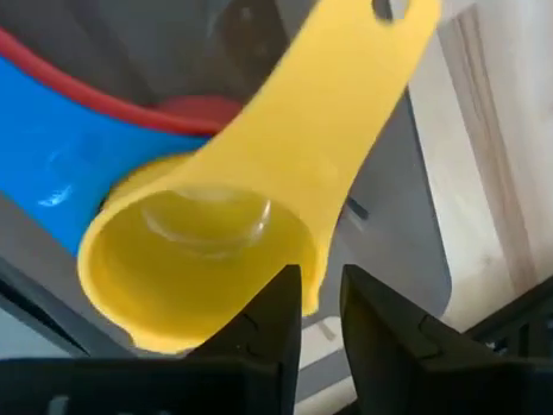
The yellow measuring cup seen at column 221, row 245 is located 6 centimeters from the end effector's fingertips.
